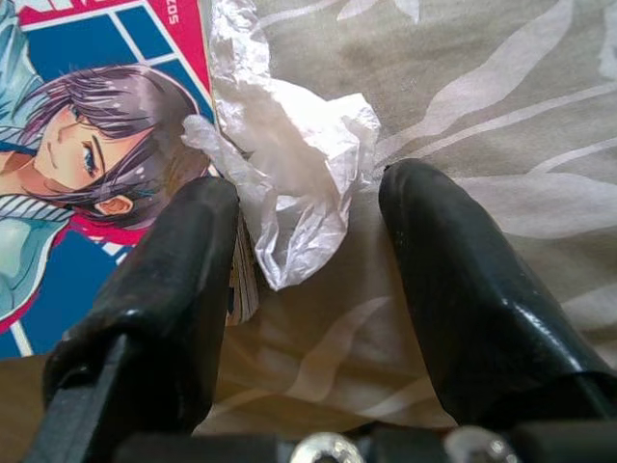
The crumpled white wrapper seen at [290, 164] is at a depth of 3.7 inches.
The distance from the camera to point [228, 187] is 3.7 inches.
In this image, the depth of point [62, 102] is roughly 4.2 inches.
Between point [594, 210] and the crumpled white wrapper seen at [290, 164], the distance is 3.0 inches.
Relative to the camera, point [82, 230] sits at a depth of 3.8 inches.
